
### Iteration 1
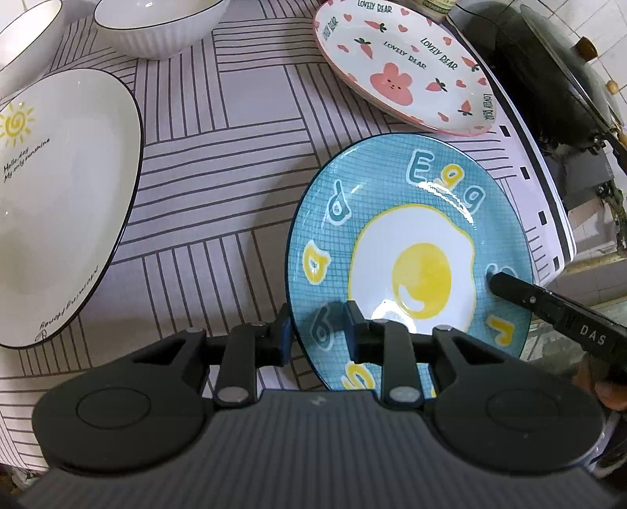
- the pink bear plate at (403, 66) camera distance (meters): 0.25
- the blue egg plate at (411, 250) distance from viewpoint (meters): 0.20

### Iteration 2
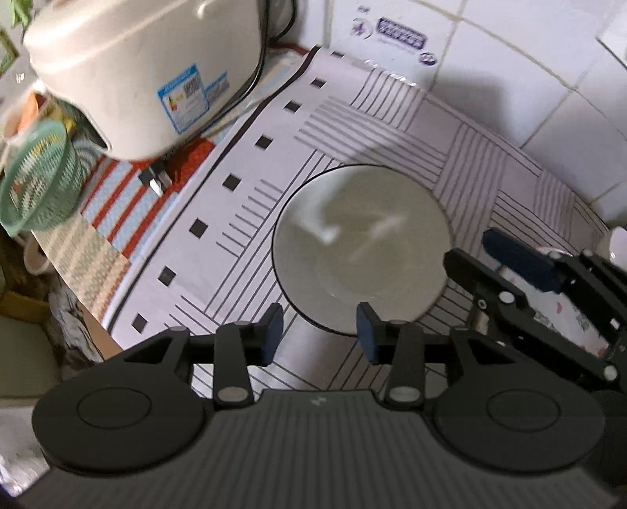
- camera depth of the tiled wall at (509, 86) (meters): 0.25
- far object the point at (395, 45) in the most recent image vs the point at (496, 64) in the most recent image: point at (395, 45) in the most recent image
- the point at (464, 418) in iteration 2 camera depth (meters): 0.05
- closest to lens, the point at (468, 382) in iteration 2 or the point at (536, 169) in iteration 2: point at (468, 382) in iteration 2
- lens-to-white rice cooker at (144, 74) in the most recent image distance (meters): 0.19
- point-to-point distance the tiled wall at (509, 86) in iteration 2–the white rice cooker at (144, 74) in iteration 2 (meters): 0.38
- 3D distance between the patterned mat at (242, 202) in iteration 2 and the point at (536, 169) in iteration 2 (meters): 0.37
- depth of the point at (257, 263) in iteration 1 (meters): 0.18
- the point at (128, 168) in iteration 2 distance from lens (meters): 0.28
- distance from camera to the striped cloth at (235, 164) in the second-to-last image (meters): 0.19
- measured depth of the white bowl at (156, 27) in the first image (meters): 0.13
